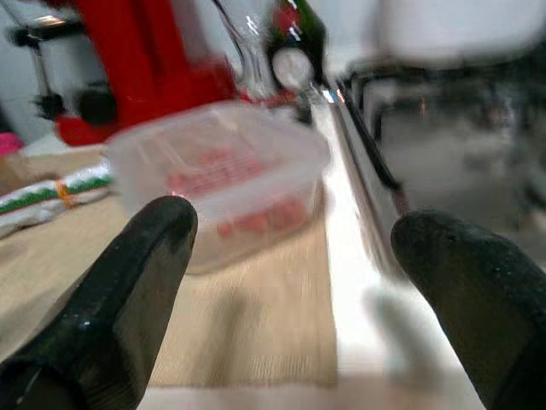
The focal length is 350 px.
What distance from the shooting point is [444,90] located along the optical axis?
0.380 meters

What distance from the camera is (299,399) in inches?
5.68

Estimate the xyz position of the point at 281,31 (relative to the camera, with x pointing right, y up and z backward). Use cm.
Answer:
(1.3, 23.2, -47.4)

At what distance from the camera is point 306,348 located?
0.521 ft

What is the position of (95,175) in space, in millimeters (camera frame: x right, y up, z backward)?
(-158, 23, -310)

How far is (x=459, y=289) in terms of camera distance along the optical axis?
7.6 cm

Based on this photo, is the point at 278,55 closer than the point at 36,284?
No

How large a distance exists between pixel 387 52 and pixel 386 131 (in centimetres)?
18.0

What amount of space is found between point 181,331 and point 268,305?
0.151 ft

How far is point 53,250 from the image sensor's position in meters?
0.260

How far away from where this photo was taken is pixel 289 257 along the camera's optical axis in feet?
0.692

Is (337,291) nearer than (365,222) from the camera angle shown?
Yes

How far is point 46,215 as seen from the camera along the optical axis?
0.988ft

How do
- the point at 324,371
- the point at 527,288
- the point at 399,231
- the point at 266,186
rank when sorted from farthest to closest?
the point at 266,186 → the point at 324,371 → the point at 399,231 → the point at 527,288

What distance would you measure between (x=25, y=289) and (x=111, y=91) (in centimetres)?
30.4

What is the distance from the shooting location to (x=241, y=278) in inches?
7.91

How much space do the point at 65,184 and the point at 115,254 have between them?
28.5cm

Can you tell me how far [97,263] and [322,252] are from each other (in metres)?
0.160

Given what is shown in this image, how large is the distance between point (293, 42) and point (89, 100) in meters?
0.280

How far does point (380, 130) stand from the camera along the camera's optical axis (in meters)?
0.315

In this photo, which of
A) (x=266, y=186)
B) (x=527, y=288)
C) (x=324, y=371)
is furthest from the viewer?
(x=266, y=186)

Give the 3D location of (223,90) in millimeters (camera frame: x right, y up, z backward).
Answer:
(-68, 154, -485)
